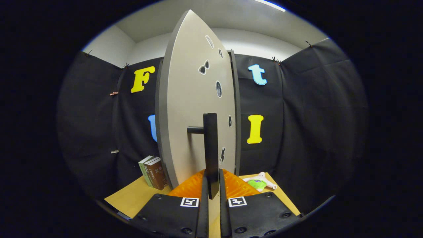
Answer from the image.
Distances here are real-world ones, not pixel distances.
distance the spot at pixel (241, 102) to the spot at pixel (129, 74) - 111.3 centimetres.
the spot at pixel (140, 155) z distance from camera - 75.7 centimetres.
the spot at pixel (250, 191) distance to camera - 7.7 centimetres.
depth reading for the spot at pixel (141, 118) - 74.8 centimetres.
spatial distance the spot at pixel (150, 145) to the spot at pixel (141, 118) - 26.8 centimetres.
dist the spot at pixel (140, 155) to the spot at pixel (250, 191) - 100.0 centimetres.
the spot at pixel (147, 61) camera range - 72.4 centimetres.
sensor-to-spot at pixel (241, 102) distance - 73.3 centimetres.
